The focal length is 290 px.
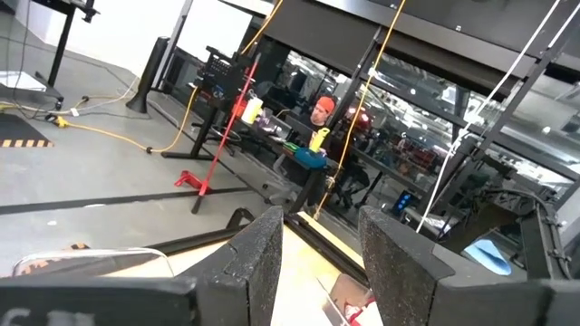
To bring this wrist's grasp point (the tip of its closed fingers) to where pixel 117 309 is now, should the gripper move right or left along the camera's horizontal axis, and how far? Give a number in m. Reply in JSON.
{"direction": "left", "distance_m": 0.032}

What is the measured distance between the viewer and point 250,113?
8.036 feet

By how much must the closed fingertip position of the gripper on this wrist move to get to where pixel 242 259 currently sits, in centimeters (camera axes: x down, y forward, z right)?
(0.2, -4.4, -2.1)

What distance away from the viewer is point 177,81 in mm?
4081

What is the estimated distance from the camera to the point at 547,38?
8.510 ft

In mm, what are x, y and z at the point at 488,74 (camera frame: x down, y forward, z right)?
(-889, 2837, 1915)

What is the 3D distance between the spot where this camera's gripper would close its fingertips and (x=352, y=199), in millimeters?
3593

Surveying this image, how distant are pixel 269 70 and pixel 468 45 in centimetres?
222.7

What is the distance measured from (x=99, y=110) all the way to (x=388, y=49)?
10.291 ft

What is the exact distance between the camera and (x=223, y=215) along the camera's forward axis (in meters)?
2.44

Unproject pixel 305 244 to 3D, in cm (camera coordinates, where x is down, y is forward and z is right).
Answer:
(22.8, 85.1, 3.8)

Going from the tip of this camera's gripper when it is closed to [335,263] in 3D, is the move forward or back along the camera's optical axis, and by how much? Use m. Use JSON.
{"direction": "forward", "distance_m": 0.712}

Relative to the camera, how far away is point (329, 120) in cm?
298.7

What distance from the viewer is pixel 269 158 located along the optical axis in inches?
148.77

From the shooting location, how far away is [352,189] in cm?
360.4

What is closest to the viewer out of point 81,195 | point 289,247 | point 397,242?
point 397,242

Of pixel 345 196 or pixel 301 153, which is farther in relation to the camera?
pixel 345 196

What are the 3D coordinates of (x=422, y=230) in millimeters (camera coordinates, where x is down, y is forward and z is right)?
(267, 1202, 535)

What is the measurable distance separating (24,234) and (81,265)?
58.50 inches

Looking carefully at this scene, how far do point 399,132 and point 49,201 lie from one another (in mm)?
3197

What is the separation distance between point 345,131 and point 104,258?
3294 millimetres

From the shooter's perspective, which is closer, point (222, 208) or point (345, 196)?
point (222, 208)

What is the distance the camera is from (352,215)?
11.874 ft

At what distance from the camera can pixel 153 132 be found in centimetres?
317.6

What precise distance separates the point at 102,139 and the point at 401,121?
304.9 cm

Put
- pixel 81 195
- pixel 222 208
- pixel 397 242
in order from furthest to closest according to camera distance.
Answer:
1. pixel 222 208
2. pixel 81 195
3. pixel 397 242
